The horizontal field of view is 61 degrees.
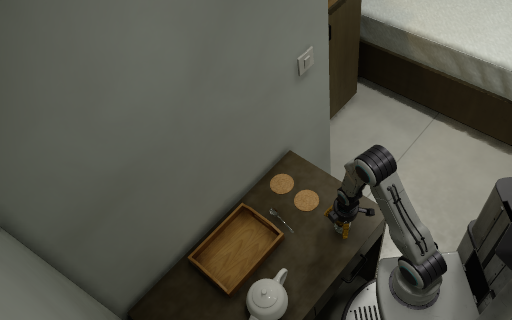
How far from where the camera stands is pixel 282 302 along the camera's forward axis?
56.09 inches

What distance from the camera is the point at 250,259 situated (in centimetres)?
162.8

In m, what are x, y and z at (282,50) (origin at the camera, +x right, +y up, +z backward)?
(0.092, 0.380, -1.520)

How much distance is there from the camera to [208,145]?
1.472m

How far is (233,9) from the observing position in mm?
1241

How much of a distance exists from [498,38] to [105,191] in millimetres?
2191

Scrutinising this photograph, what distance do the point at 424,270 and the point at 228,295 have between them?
0.675 meters

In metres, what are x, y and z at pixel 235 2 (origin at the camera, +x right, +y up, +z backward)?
(-0.058, 0.444, -1.233)

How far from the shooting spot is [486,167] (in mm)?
2582

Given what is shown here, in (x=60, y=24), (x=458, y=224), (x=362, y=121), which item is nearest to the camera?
(x=60, y=24)

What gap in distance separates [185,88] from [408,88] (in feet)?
6.576

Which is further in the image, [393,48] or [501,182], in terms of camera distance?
[393,48]

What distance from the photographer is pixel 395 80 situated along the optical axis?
2.877 meters

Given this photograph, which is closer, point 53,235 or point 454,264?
point 53,235

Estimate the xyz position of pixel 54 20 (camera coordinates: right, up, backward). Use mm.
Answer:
(-405, 280, -878)

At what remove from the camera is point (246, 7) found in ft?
4.190

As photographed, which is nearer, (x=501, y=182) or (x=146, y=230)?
(x=501, y=182)

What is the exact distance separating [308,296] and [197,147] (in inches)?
25.39

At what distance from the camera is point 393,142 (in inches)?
109.65

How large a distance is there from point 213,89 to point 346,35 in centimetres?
144.0

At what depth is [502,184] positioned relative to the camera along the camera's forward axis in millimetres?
1113

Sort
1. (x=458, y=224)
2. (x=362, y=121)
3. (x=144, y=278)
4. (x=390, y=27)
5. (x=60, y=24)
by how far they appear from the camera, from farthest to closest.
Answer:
(x=362, y=121), (x=390, y=27), (x=458, y=224), (x=144, y=278), (x=60, y=24)

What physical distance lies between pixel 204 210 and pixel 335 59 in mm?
1375
